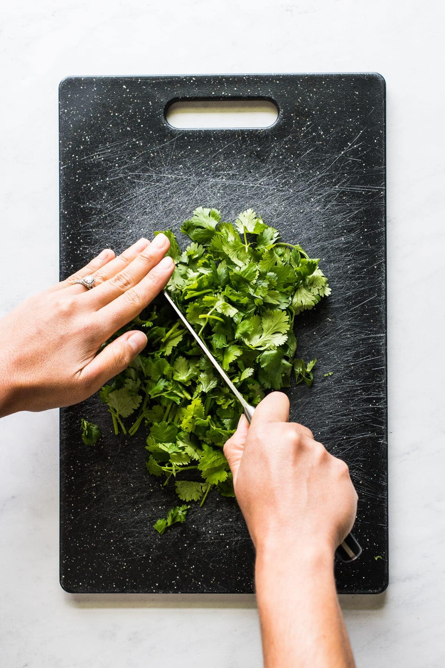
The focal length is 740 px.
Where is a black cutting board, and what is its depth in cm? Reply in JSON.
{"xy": [340, 330], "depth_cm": 62.2}
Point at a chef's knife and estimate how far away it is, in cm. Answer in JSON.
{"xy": [348, 542], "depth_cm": 52.2}
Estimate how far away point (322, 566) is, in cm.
46.7
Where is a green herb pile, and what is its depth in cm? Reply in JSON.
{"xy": [236, 333], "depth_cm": 57.8}
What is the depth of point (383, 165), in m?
0.626
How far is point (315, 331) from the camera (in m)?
0.621
